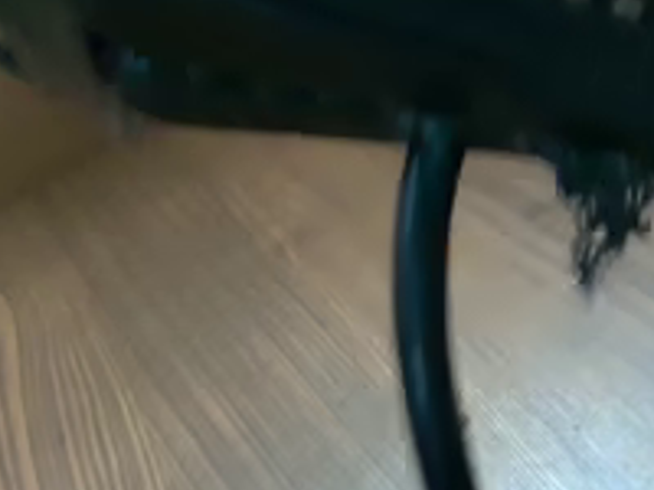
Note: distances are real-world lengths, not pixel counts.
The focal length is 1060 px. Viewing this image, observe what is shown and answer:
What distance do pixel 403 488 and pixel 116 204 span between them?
380 millimetres

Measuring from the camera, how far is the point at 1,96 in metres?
0.815

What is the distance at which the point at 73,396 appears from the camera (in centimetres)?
64.1

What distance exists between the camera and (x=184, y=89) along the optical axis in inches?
4.61

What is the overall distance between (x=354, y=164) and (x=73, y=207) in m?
0.234

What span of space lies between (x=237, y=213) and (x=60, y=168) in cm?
21.1

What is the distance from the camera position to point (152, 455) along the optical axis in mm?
579

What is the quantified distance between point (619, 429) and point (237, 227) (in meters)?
0.315

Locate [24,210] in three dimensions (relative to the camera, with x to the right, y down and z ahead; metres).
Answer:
(-0.240, -0.026, 0.839)

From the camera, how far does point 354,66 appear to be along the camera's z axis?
96mm

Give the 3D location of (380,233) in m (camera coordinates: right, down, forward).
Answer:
(0.032, -0.006, 0.646)

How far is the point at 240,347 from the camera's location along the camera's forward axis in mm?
617

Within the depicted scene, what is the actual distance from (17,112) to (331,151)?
26.3cm

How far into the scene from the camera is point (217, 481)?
545 mm

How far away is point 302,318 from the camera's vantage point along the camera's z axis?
617 mm

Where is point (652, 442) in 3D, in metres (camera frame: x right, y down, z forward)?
(0.144, 0.088, 0.468)

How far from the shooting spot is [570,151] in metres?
0.105
